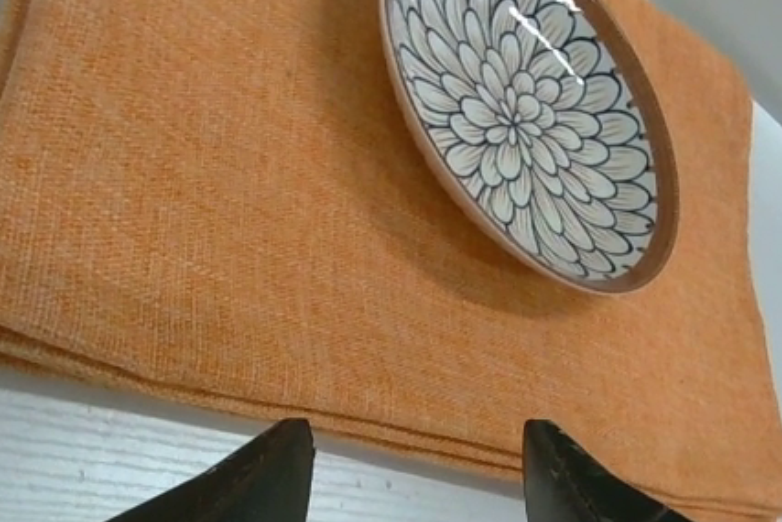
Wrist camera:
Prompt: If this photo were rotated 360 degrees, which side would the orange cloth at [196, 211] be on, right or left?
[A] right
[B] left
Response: [B] left

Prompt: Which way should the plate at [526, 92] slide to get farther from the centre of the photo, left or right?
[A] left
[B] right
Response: [B] right

